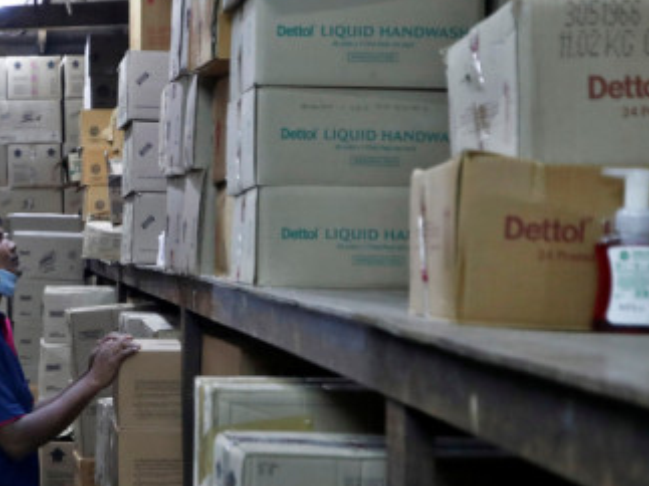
The soap dispenser bottle sits 2.1 m from the camera.
